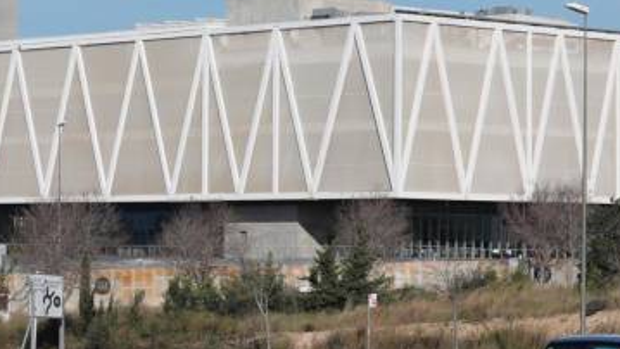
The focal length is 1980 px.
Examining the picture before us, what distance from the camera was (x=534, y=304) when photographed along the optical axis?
2828 inches

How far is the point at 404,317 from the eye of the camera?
7392cm

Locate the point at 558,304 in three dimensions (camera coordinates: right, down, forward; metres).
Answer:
(8.81, 4.63, 71.14)

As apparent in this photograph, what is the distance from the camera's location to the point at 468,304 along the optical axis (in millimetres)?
74393

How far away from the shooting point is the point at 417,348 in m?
67.1

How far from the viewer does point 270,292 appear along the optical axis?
263 feet

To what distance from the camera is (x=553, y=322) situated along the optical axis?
66.8 m

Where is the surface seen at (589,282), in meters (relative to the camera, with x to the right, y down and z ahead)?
(10.74, 4.15, 77.10)

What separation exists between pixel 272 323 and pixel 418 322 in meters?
6.60

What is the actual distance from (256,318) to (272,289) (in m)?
3.12

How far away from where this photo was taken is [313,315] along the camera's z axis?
262 feet

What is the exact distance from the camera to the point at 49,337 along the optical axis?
73586 millimetres

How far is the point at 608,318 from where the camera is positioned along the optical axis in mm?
66837

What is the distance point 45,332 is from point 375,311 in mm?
12620

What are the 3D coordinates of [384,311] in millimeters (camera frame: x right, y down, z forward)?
(2834, 5261, 76255)
